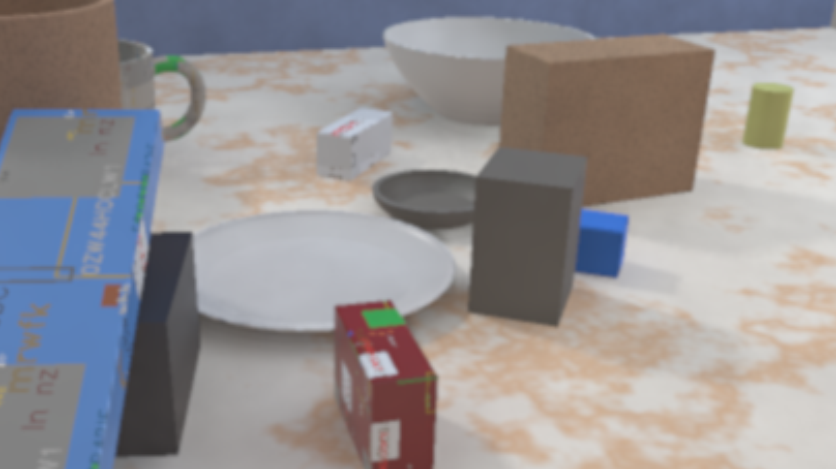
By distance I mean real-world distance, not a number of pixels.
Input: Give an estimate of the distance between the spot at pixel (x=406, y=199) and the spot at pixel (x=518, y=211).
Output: 6.2 inches
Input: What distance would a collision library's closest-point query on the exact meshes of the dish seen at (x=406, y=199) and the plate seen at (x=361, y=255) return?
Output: 0.3 inches
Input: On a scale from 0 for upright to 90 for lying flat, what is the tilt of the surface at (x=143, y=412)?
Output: 0 degrees
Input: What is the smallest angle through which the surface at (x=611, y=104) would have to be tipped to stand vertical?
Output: 0 degrees
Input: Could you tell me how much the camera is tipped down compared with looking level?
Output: 22 degrees
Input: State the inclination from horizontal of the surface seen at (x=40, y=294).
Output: 21 degrees
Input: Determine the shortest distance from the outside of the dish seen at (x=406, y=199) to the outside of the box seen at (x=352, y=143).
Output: 1.4 inches
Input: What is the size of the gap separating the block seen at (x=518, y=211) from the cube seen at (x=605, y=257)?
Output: 0.6 inches
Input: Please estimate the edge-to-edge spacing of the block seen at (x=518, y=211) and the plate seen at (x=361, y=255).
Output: 0.4 inches
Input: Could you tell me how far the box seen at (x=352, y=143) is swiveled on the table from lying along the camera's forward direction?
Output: 21 degrees
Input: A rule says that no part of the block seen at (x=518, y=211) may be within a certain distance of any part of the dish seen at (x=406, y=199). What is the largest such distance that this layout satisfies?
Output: 1.9 inches
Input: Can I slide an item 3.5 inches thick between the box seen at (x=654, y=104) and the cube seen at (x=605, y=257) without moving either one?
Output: no
